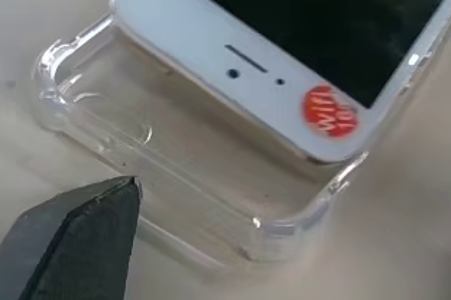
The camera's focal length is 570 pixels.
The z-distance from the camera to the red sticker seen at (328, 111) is 11.1 centimetres.
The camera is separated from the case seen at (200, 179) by 11.0 centimetres.
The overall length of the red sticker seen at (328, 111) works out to 1.2 centimetres.
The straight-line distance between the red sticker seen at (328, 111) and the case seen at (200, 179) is 2.8 centimetres.
